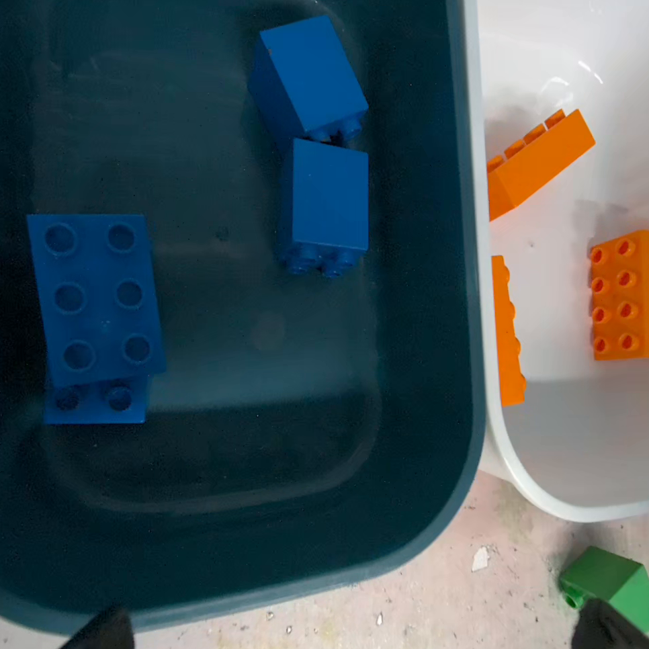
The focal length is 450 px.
### If an outpainting tool extended the scene outward past the small blue lego seen at (326, 173), away from the small blue block seen at (93, 268), which border would grow, right or left?
right

### If this image were projected onto a thin translucent screen, which side of the small blue lego seen at (326, 173) would the small blue block seen at (93, 268) seem to be on, left or right, to someone standing behind the screen?
right

